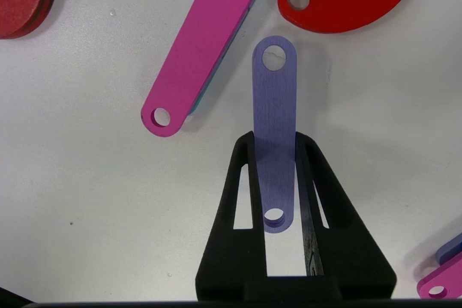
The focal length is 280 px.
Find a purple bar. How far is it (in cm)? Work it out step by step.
Location: (274, 128)
Endpoints: (274, 35), (274, 233)
Apparent size = 233 − 35 = 198 px
Actual size ≈ 9.1 cm
Depth = focal length × actual size / apparent size = 280 × 9.1 / 198 = 12.9 cm
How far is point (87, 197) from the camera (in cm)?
16.6
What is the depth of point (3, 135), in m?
0.157
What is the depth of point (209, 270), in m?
0.068
